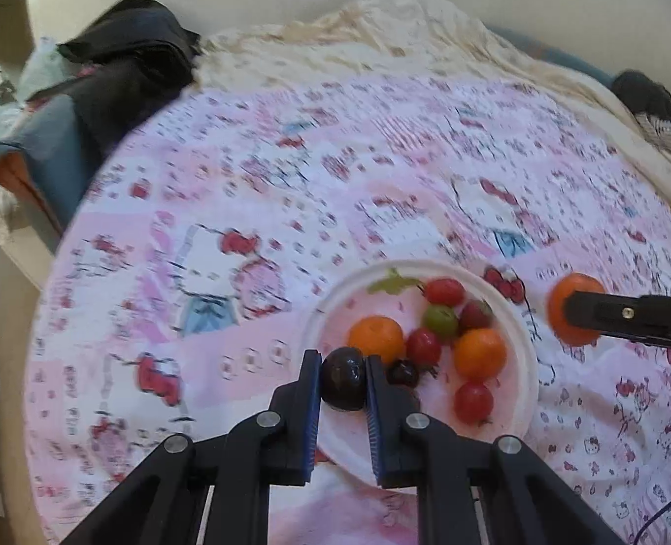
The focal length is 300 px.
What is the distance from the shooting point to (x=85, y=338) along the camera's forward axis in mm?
199

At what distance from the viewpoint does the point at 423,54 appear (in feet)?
2.85

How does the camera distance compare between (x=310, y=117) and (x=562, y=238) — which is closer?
(x=562, y=238)

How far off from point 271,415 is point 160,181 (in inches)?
14.13

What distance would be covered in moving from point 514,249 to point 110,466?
17.38 inches

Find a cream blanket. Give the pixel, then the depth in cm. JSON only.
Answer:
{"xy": [388, 34], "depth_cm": 93.3}

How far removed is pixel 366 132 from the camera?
438 millimetres

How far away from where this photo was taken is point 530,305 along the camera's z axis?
0.25 metres

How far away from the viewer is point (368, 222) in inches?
12.57

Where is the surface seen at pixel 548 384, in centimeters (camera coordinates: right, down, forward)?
(18.3, 9.4, 20.0)

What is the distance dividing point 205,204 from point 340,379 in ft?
0.98

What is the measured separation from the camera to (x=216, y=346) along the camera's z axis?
22.7 cm

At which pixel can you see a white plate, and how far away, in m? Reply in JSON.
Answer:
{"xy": [529, 364], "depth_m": 0.208}

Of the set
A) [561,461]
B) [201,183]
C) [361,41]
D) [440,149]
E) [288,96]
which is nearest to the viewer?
[561,461]

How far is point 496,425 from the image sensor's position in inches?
7.46

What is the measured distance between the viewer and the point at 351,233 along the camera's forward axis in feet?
1.00

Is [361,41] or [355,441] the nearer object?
[355,441]

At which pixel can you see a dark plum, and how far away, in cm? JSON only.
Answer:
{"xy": [343, 384], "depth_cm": 10.2}

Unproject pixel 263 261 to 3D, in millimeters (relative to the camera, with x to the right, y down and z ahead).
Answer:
(-66, -11, 276)

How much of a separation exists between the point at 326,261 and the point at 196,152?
0.28m
